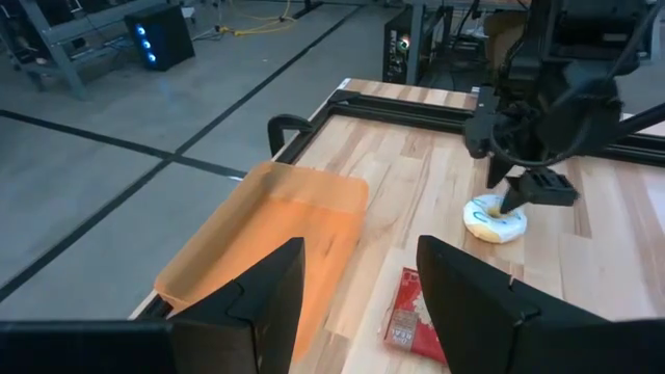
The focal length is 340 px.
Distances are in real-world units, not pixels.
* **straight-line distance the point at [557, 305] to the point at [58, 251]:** 211.5 cm
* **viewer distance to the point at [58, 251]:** 163.0 cm
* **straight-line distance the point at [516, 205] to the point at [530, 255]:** 7.2 cm
